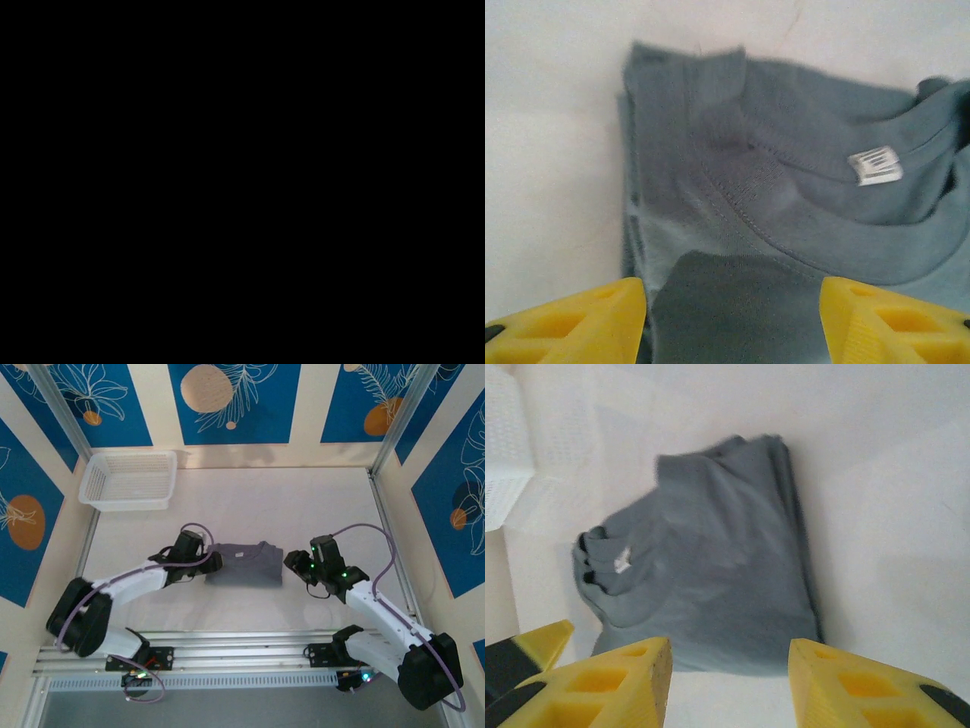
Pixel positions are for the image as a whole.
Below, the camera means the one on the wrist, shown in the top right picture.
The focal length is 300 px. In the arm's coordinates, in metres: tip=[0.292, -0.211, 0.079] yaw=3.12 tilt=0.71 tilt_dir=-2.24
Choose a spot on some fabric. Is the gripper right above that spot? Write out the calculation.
Fabric: pixel (735, 227)
Where the gripper would land: (692, 272)
Error right in the image ≈ 0.016 m
Error up in the image ≈ 0.018 m
Image right, in the arm's axes = (cos(yaw), sin(yaw)) = (cos(3.12), sin(3.12)) = (-1.000, 0.022)
Image up, in the arm's axes = (-sin(yaw), cos(yaw)) = (-0.022, -1.000)
Move = error right · image right + error up · image up = 0.016 · (-1.000, 0.022) + 0.018 · (-0.022, -1.000) = (-0.016, -0.018) m
Target = tip + move = (0.292, -0.211) + (-0.016, -0.018) = (0.276, -0.229) m
Distance to move = √((-0.016)² + (-0.018)²) = 0.024 m
Lined up (within 0.02 m)? 0.024 ≥ 0.02, so no
